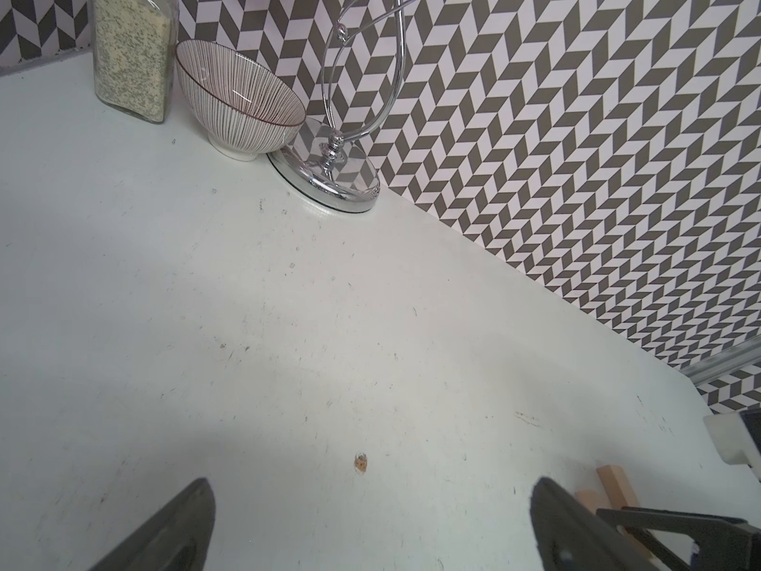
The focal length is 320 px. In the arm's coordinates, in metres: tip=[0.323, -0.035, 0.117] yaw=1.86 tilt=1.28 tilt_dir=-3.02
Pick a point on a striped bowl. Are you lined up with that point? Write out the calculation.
Striped bowl: at (252, 102)
Spot straight below the gripper: (265, 555)
Gap right in the image ≈ -0.103 m
Gap up in the image ≈ 0.365 m
Image right, in the arm's axes = (cos(yaw), sin(yaw)) = (cos(1.86), sin(1.86)) = (-0.285, 0.958)
Image up, in the arm's axes = (-sin(yaw), cos(yaw)) = (-0.958, -0.285)
Move = gap right * image right + gap up * image up = -0.103 * (-0.285, 0.958) + 0.365 * (-0.958, -0.285) = (-0.320, -0.203) m
New position = tip + move = (0.323, -0.035) + (-0.320, -0.203) = (0.003, -0.238) m
Length of the move = sqrt((-0.320)^2 + (-0.203)^2) = 0.379 m
Lined up (within 0.02 m)? 0.379 >= 0.02, so no
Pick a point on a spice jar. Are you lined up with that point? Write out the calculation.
Spice jar: at (135, 26)
Spot straight below the gripper: (265, 555)
Gap right in the image ≈ -0.182 m
Gap up in the image ≈ 0.284 m
Image right, in the arm's axes = (cos(yaw), sin(yaw)) = (cos(1.86), sin(1.86)) = (-0.285, 0.958)
Image up, in the arm's axes = (-sin(yaw), cos(yaw)) = (-0.958, -0.285)
Move = gap right * image right + gap up * image up = -0.182 * (-0.285, 0.958) + 0.284 * (-0.958, -0.285) = (-0.220, -0.255) m
New position = tip + move = (0.323, -0.035) + (-0.220, -0.255) = (0.103, -0.290) m
Length of the move = sqrt((-0.220)^2 + (-0.255)^2) = 0.337 m
Lined up (within 0.02 m)? 0.337 >= 0.02, so no
